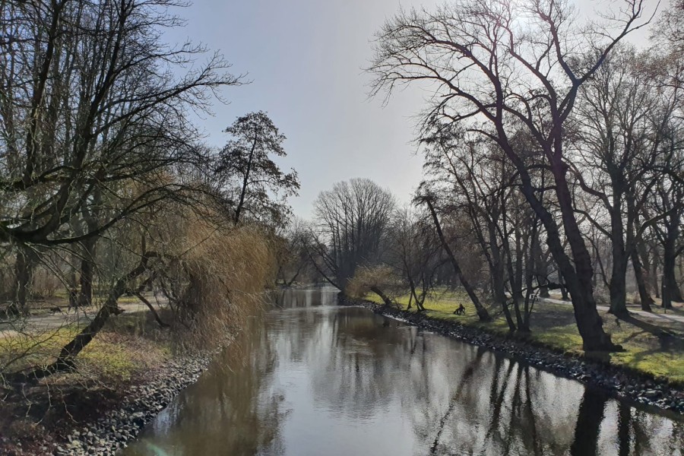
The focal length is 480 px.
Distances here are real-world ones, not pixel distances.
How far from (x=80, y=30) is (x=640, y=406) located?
47.1 feet

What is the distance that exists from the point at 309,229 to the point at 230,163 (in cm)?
3513

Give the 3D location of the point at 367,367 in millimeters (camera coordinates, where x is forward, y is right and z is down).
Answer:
(16891, 894, 4895)

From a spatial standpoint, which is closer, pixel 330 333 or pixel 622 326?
pixel 622 326

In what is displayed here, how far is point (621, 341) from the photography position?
16172 mm

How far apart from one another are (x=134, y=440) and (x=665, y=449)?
10.0 metres

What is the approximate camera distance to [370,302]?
43.1 metres

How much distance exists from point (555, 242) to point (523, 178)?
236 cm

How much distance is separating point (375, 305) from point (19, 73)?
3527 cm

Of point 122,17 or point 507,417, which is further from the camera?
point 507,417

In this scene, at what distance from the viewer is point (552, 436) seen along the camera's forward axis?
9875mm

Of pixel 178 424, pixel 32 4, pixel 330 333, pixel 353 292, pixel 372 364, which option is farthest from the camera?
pixel 353 292

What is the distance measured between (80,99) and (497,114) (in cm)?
1243

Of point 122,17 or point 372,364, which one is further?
point 372,364

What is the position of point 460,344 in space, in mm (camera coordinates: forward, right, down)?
(21891, 5411, 5307)

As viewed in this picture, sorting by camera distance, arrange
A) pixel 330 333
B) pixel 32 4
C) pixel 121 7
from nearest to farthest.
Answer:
1. pixel 32 4
2. pixel 121 7
3. pixel 330 333

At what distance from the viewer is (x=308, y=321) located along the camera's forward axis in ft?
95.3

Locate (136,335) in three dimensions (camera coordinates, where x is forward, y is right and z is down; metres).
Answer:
(15.16, -6.47, 3.39)

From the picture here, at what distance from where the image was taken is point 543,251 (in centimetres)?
3784

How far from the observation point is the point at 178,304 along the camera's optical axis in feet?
40.0

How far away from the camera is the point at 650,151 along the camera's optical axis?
20.9 metres

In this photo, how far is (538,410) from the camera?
1177 cm

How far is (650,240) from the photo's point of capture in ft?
91.8
